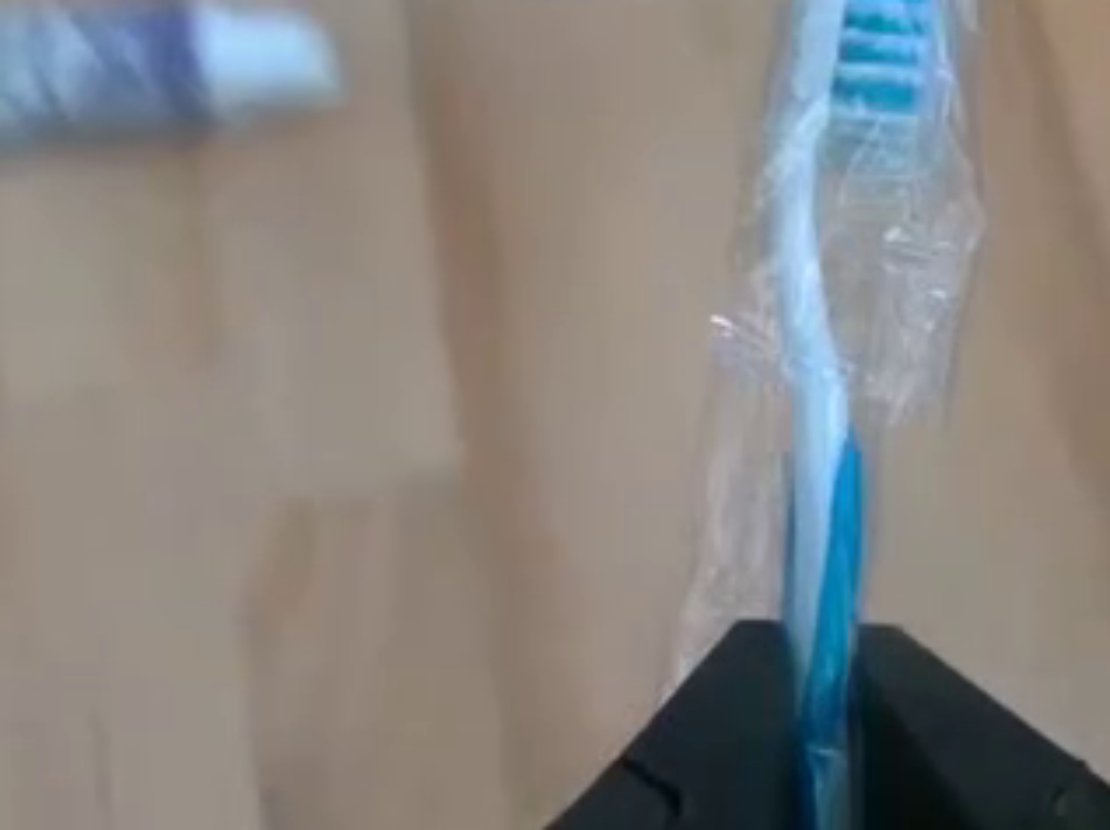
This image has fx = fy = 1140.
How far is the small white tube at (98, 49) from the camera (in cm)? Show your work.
Actual span ~ 2.6 cm
Endpoints: (98, 2), (100, 135)
Span in pixels = sqrt((100 - 98)**2 + (135 - 2)**2) = 133 px
Depth = focal length * actual span / span in pixels = 1140 * 2.6 / 133 = 22.3 cm
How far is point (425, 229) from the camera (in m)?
0.238
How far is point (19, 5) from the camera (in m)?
0.254
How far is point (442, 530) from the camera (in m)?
0.221
